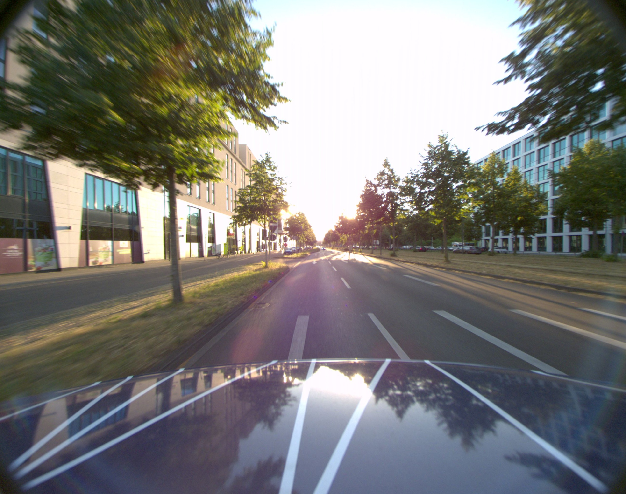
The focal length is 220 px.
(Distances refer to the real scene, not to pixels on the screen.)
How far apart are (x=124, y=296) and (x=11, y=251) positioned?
9941 millimetres

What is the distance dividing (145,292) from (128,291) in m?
0.75

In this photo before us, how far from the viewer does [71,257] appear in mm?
14581

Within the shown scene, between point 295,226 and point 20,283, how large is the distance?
83.2 feet

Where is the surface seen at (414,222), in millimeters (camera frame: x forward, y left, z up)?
(42575, -19475, 5216)

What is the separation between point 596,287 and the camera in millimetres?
6913

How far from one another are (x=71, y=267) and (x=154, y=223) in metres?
8.35

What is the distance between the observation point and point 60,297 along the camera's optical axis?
26.1 feet

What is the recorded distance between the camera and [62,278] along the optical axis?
11.8 metres

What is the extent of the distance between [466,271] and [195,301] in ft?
39.6

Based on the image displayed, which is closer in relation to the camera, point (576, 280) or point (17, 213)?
point (576, 280)

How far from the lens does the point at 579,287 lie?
6895mm

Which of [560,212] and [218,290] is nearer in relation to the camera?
[218,290]

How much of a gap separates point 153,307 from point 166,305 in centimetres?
58

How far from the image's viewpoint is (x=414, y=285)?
8.59m

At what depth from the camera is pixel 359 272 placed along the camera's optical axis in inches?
528

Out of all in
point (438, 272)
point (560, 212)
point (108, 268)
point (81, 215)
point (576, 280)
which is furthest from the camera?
point (560, 212)

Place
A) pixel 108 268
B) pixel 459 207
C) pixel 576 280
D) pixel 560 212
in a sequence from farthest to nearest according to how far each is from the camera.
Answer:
pixel 560 212 → pixel 108 268 → pixel 459 207 → pixel 576 280

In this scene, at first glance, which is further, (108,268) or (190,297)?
(108,268)

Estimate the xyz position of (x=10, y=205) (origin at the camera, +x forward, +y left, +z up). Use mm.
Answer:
(11801, 16335, 2366)

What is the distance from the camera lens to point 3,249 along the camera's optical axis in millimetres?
11548

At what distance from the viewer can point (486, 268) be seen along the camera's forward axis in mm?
12203

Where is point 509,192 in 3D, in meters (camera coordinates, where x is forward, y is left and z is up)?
(23.26, -20.68, 6.04)
